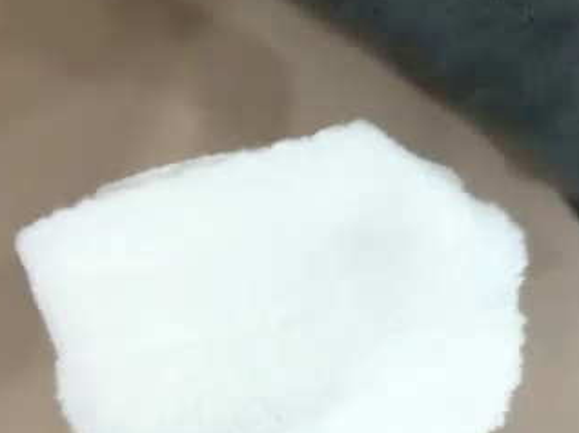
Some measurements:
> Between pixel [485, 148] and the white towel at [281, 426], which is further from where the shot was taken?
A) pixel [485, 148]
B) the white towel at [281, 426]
A
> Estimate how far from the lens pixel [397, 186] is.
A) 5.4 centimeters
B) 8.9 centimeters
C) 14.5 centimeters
B
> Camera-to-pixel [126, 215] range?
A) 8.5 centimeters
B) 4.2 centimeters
A
